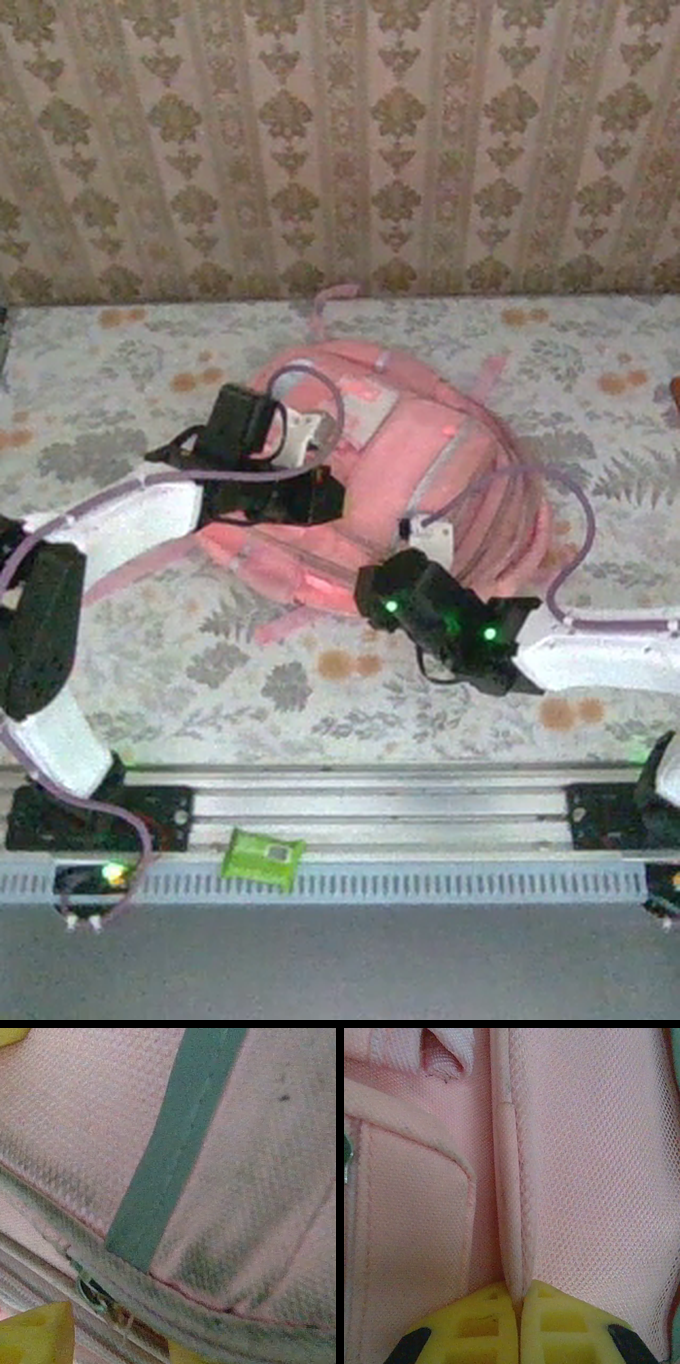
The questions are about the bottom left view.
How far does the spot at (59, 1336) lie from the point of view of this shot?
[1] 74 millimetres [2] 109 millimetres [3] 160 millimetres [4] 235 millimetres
[1]

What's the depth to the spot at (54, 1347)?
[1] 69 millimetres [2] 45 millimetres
[1]

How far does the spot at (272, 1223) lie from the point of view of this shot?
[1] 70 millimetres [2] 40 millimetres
[1]

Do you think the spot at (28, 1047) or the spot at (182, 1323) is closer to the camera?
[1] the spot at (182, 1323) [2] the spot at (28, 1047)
[1]

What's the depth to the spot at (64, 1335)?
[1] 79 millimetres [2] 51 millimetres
[1]

